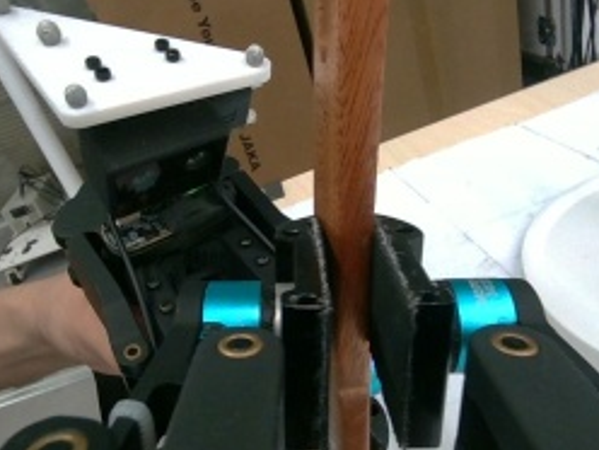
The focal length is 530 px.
Point (x=148, y=93) is how far from the camera in m? Use a full sentence.
The camera is separated from point (x=148, y=93) by 0.157 metres.
Work out how far point (x=305, y=139) is from point (x=216, y=349). Report lengths in m. Use a full sentence.
Taking depth into account, point (x=305, y=139) and point (x=216, y=349) are 1.961 metres apart.
whats closer to the camera point (x=208, y=335) or point (x=539, y=25)
Use a full sentence.
The nearer to the camera, of point (x=208, y=335) and point (x=539, y=25), is point (x=208, y=335).
